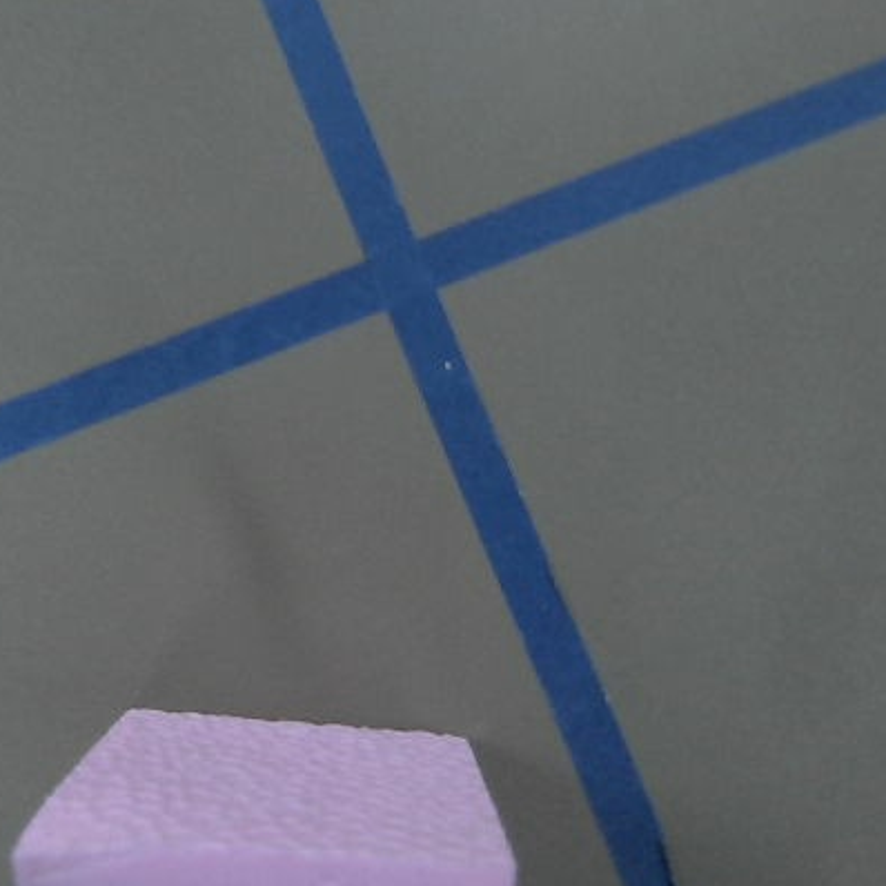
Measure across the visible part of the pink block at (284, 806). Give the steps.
Physical span ≈ 6.1 cm
Edges: (41, 806), (495, 806)
Span in pixels = 495 - 41 = 454 px
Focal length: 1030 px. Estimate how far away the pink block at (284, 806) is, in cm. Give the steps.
Distance = focal length · physical span / span in pixels = 1030 · 6.1 / 454 = 13.8 cm
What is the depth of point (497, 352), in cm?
19.2
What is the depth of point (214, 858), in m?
0.12
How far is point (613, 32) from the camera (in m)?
0.20
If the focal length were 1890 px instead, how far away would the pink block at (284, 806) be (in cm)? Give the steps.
Distance = focal length · physical span / span in pixels = 1890 · 6.1 / 454 = 25.4 cm
